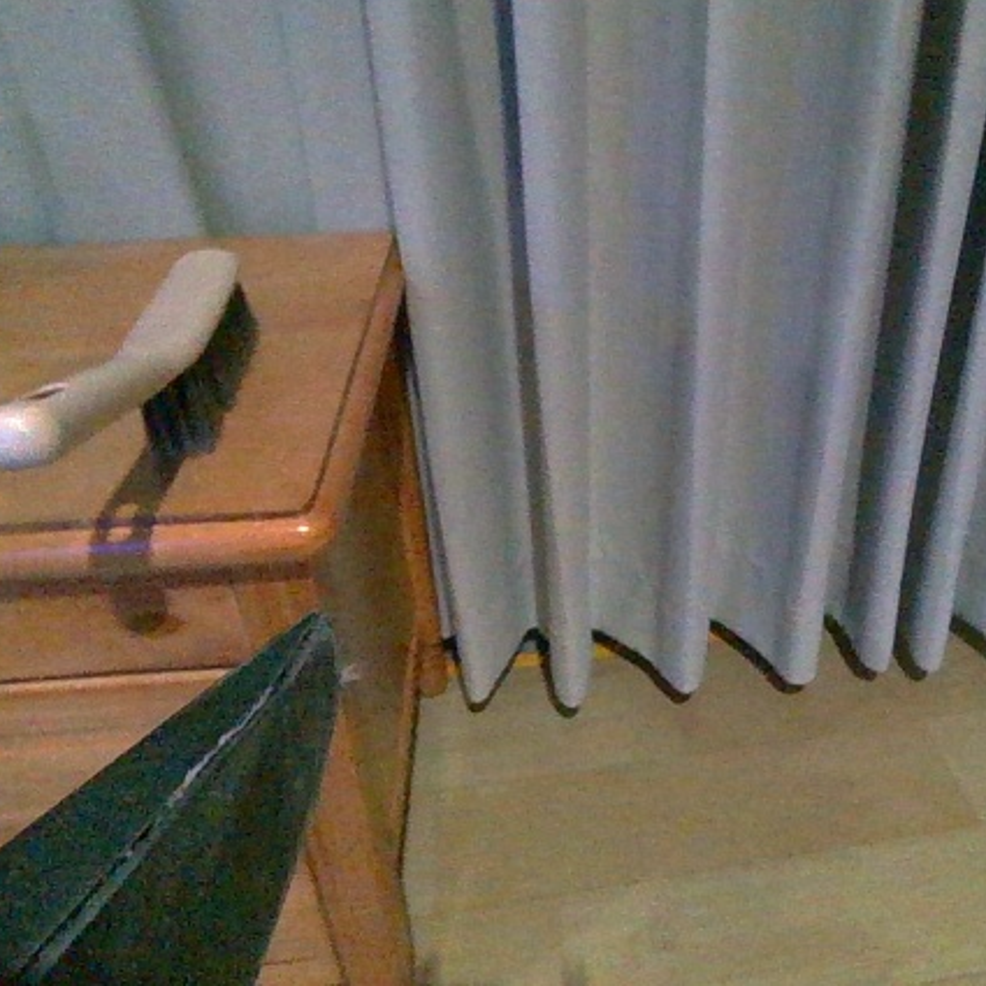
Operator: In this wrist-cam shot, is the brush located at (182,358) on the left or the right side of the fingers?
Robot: Left
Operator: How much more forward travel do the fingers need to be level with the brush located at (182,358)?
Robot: About 34.7 centimeters
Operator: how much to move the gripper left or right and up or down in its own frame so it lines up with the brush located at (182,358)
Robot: 23.8 centimeters to the left, 12.7 centimeters down
